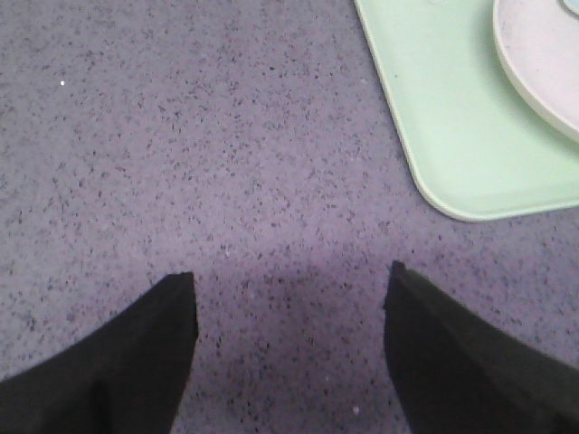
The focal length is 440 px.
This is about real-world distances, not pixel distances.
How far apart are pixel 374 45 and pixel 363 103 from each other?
42mm

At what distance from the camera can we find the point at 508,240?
0.258 m

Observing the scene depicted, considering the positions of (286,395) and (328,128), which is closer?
(286,395)

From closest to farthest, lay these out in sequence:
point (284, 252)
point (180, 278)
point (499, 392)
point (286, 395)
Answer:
1. point (499, 392)
2. point (180, 278)
3. point (286, 395)
4. point (284, 252)

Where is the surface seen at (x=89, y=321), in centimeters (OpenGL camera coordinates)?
(-10.4, -6.4, -23.1)

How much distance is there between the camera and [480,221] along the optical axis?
10.37 inches

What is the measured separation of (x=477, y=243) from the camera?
25.7 centimetres

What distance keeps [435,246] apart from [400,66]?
0.433 feet

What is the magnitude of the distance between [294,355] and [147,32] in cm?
24.2

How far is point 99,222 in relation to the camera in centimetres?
25.5

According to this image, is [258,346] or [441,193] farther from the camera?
[441,193]

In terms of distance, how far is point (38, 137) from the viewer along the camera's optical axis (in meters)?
0.278

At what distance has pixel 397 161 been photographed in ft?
0.915

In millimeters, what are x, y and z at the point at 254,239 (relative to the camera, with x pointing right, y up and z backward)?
(-20, -24, -253)

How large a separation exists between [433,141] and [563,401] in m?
0.238

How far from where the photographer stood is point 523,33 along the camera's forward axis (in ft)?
1.070

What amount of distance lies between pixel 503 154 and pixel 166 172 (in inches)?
8.28

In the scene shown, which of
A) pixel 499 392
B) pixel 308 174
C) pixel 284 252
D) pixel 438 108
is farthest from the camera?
pixel 438 108

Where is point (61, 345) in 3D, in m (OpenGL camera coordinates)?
(-0.116, -0.075, -0.226)

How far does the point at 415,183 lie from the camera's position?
0.861ft

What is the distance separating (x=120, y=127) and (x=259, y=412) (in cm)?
18.7

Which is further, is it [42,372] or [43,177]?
[43,177]

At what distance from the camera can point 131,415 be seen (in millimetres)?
79
